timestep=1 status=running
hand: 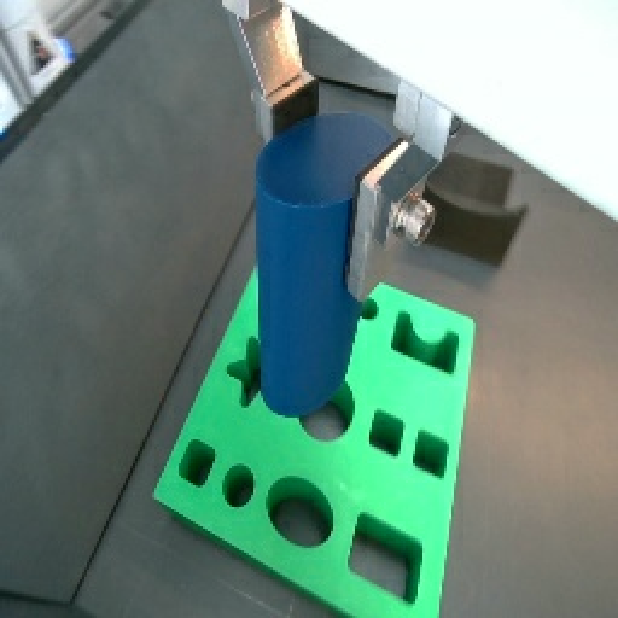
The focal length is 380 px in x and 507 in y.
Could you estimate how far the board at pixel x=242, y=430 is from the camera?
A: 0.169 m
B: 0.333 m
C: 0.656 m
B
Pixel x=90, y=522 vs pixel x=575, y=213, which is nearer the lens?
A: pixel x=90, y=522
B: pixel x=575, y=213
A
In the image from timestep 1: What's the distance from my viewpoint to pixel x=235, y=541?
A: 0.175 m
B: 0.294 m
B
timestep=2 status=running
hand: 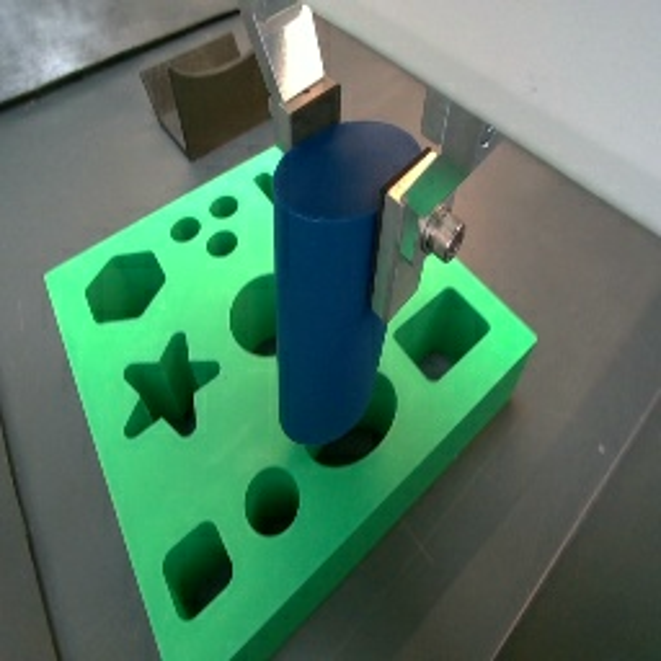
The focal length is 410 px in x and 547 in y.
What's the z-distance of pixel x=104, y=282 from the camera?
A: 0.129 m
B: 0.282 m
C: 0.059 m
B
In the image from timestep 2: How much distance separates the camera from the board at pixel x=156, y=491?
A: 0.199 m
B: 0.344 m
A
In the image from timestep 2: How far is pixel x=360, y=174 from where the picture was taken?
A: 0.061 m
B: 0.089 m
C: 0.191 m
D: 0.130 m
D
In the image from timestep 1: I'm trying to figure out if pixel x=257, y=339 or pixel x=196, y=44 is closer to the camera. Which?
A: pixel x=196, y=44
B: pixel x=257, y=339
B
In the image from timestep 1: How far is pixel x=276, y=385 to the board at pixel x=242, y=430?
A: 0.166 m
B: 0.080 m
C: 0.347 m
A
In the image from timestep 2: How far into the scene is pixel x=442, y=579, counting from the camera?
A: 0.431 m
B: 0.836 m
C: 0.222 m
C
